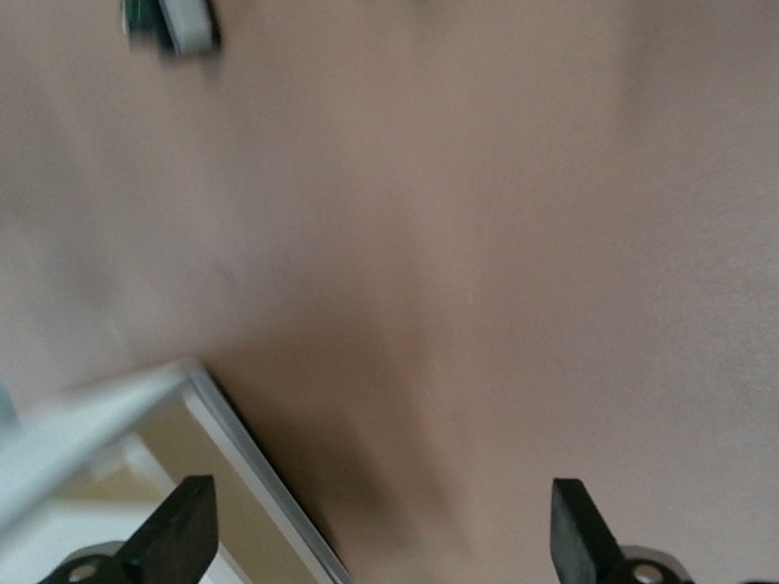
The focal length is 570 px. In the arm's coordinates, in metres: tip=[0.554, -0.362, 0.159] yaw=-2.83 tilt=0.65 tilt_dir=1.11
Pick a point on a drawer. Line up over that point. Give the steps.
Drawer: pixel (245, 487)
Going straight down, the gripper lands at: (549, 267)
Offset right in the picture ≈ -0.236 m
Offset up in the picture ≈ -0.261 m
Picture right, in the arm's axes = (cos(yaw), sin(yaw)) = (cos(-2.83), sin(-2.83)) = (-0.952, -0.307)
Picture up, in the arm's axes = (-sin(yaw), cos(yaw)) = (0.307, -0.952)
Move = offset right × picture right + offset up × picture up = -0.236 × (-0.952, -0.307) + (-0.261) × (0.307, -0.952) = (0.145, 0.321) m
Target = tip + move = (0.554, -0.362) + (0.145, 0.321) = (0.699, -0.041) m
Distance to move = √(0.145² + 0.321²) = 0.352 m
Lined up before the move (within 0.02 m)? 0.352 ≥ 0.02, so no
